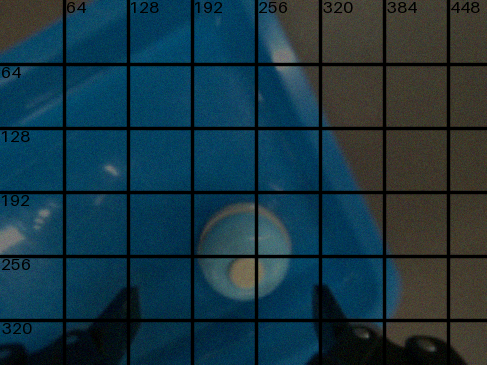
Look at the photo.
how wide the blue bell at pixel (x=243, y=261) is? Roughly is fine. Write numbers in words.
six centimetres
